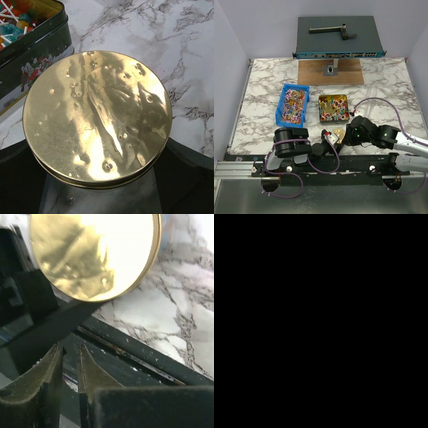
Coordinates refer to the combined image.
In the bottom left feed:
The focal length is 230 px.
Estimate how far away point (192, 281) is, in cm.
17.6
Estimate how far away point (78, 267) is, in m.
0.14
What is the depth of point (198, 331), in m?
0.19
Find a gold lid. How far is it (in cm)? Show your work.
Position in the image: (95, 235)
Endpoints: (30, 239), (160, 239)
Size in the image = 160 − 30 = 130 px
Physical size ≈ 8.0 cm
Depth = focal length × physical size ÷ size in the image = 230 × 8.0 ÷ 130 = 14.2 cm
